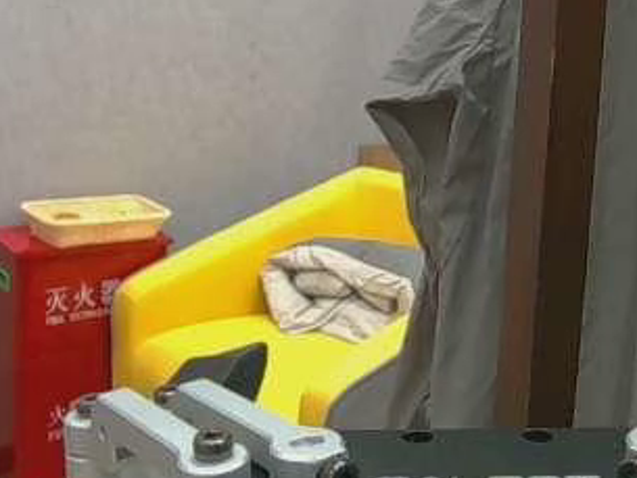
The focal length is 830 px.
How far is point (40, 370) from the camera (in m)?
1.751
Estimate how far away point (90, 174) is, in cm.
199.2
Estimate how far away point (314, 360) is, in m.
1.660
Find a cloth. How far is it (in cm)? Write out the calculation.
Location: (326, 293)
Edge pixels: (330, 334), (341, 253)
Size in the image = √((341 - 330)² + (334 - 253)²) = 82 px
True size ≈ 19.7 cm
Distance from the camera = focal length · true size / size in the image = 830 · 19.7 / 82 = 199.4 cm
